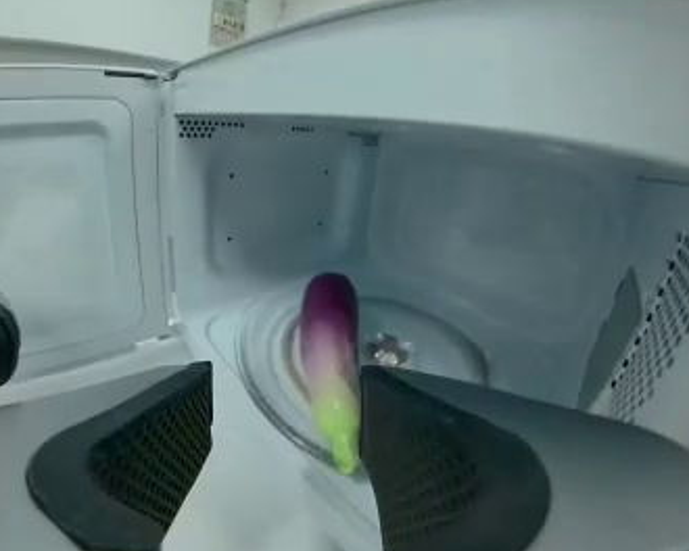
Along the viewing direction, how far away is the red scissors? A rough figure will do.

Not in view

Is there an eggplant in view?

Yep

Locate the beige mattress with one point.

Not visible

